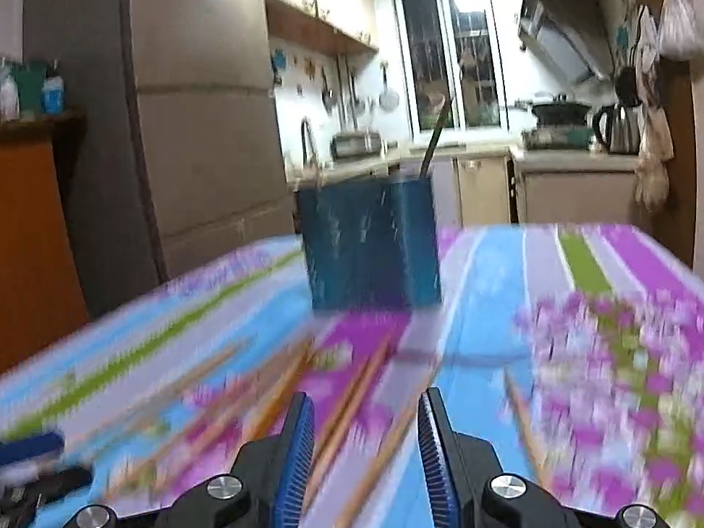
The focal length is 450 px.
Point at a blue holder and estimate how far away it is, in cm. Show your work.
Position in the image: (367, 232)
Edges: (304, 253), (436, 237)
Size in the image = sqrt((436 - 304)^2 + (253 - 237)^2) = 133 px
Real size: about 14.0 cm
Distance = focal length * real size / size in the image = 450 * 14.0 / 133 = 47.4 cm
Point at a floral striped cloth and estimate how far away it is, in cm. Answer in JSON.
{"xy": [608, 379], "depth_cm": 27.7}
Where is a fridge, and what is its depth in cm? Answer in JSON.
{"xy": [146, 3], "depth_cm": 78.5}
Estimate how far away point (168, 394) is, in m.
0.346
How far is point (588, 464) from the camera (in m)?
0.205
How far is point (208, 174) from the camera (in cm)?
104.7
